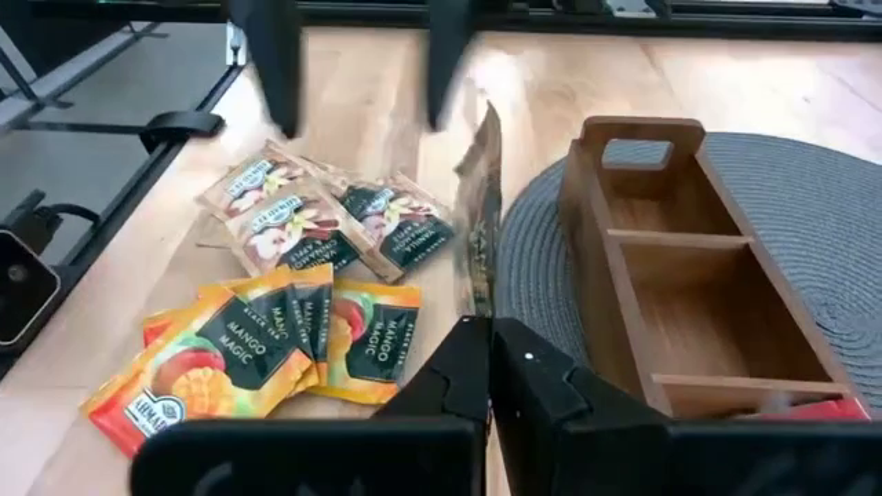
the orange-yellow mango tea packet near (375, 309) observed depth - 9.2 inches
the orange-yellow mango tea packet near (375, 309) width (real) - 1.5 inches
